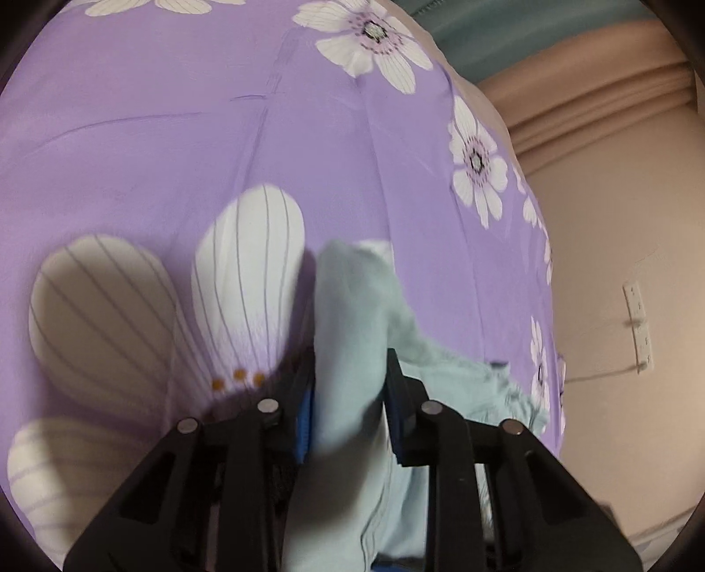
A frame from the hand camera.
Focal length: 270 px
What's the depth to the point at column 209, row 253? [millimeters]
It's about 100 mm away.
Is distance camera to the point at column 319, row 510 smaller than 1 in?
No
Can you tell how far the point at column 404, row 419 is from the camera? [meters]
That's 0.071 m.
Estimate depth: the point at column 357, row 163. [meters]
0.191 m, roughly.
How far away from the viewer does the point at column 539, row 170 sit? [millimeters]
Its depth is about 1297 mm.
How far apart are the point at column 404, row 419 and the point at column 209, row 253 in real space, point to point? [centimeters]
Approximately 9.6 cm.
